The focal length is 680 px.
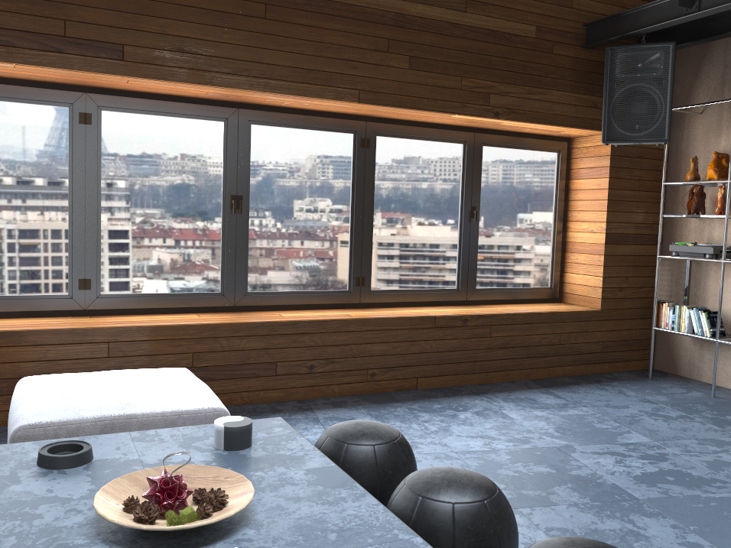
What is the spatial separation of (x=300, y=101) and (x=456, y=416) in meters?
2.26

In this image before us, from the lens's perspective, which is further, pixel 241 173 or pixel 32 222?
pixel 241 173

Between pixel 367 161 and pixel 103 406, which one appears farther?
pixel 367 161

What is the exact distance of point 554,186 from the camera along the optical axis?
229 inches

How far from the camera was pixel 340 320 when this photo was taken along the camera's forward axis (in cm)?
453

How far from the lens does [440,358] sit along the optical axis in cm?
490

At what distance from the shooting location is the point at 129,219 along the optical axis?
14.2 ft

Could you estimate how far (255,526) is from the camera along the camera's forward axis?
1686 mm

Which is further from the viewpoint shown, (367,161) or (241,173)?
(367,161)

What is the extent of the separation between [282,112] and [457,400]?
7.59ft

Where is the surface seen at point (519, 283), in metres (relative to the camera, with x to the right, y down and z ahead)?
(1.30, 0.08, 5.75)

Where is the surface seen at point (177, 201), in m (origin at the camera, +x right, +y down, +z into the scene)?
(-1.24, -0.48, 4.45)

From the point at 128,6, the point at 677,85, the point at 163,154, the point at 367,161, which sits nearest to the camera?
the point at 128,6

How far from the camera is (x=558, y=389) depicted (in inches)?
197

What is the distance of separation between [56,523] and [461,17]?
4.15 metres

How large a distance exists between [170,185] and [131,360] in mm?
1186

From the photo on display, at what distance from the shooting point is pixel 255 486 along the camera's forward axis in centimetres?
194

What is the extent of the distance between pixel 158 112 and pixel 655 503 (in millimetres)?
3576

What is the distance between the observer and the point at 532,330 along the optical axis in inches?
207

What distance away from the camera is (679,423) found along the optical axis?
168 inches

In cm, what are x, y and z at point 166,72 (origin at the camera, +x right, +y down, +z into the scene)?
(-115, -117, 390)

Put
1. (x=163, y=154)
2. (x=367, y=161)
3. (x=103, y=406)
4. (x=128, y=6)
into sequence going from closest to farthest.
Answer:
(x=103, y=406)
(x=128, y=6)
(x=163, y=154)
(x=367, y=161)

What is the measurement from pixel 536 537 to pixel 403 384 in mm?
2204
